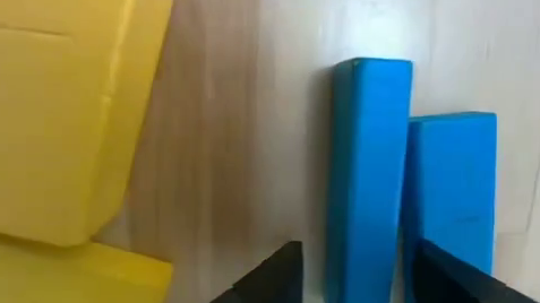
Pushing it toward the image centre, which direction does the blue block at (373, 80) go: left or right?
left

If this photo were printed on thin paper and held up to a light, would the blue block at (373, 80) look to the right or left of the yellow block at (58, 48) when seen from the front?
right

